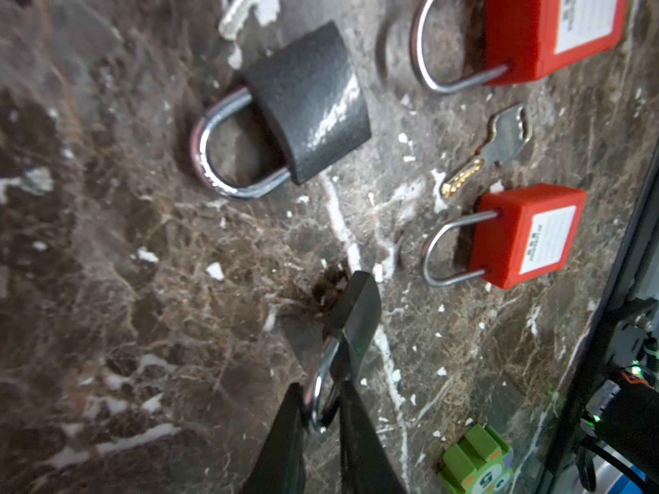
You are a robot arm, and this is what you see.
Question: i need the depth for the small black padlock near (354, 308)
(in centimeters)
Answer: 10.0 cm

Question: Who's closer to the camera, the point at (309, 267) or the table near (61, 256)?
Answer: the table near (61, 256)

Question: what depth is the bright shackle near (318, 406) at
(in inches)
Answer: 3.2 in

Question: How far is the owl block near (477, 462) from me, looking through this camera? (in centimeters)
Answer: 20.2 cm

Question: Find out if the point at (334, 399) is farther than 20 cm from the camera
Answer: no

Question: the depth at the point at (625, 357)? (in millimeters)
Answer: 271 mm

